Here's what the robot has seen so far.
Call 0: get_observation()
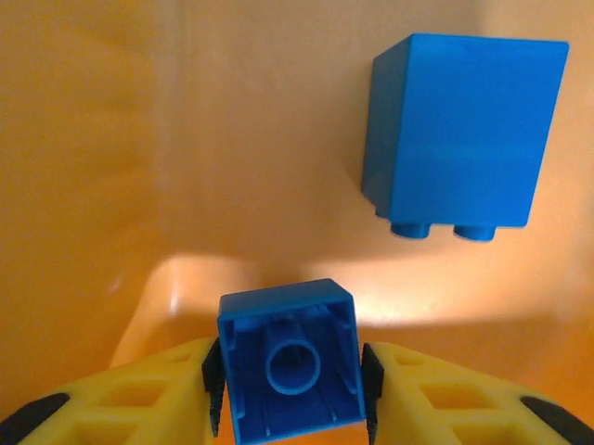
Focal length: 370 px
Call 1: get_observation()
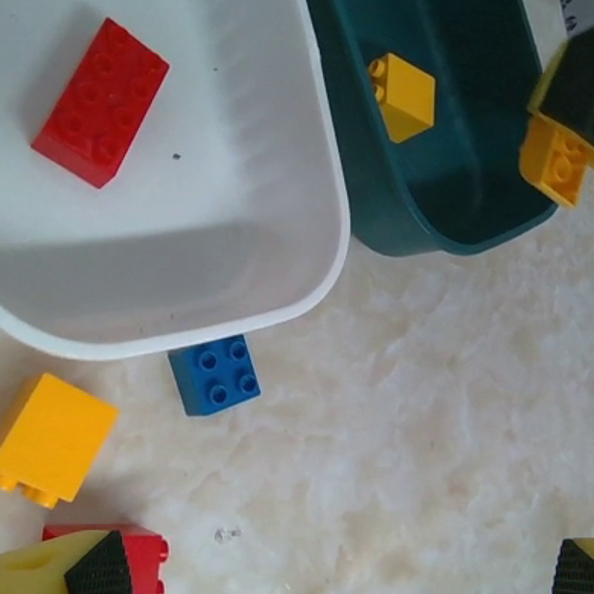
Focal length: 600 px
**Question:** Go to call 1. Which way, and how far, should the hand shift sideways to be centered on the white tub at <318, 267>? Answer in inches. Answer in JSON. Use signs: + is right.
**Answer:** {"right_in": -0.4}

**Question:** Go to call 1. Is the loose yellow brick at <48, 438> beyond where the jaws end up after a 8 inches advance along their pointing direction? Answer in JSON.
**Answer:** {"answer": false}

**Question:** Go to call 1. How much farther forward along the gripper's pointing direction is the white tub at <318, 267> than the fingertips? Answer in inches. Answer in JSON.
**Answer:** {"answer_in": 7.4}

